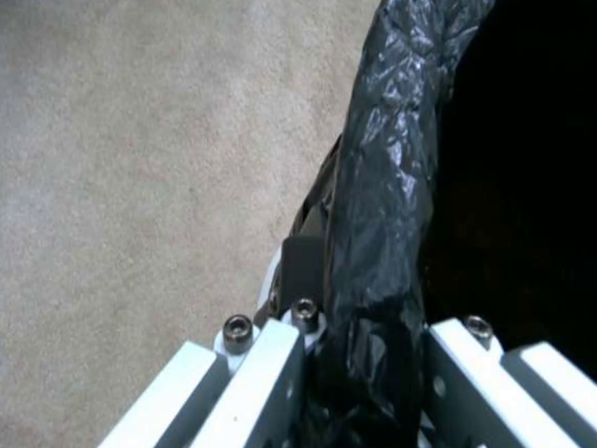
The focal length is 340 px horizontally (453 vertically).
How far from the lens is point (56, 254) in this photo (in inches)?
17.12

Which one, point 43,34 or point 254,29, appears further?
point 254,29

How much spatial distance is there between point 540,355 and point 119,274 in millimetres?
480

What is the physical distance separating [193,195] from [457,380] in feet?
1.615

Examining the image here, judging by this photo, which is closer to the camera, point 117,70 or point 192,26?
point 117,70

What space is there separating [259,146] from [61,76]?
31.1 cm

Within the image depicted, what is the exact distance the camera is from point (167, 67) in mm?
577

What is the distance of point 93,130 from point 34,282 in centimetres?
18.2

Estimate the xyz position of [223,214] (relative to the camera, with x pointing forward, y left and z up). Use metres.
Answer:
(0.523, 0.117, 0.011)

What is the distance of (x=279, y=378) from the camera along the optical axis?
69 millimetres

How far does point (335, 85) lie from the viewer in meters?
0.684

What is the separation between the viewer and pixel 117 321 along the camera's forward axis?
433 millimetres

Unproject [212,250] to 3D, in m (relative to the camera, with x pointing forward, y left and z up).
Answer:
(0.500, 0.128, -0.029)

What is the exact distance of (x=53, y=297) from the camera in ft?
1.376

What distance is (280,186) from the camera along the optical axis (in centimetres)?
57.1

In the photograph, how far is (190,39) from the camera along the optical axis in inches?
24.02

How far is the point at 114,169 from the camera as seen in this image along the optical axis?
1.617ft

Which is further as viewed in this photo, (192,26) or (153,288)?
(192,26)

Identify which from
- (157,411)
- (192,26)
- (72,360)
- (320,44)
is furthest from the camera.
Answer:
(320,44)

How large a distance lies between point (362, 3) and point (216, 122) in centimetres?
44.5

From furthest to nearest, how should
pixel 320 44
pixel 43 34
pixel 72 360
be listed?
1. pixel 320 44
2. pixel 43 34
3. pixel 72 360

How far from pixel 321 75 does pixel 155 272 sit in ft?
1.405

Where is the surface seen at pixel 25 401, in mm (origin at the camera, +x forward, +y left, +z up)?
(381, 311, -152)
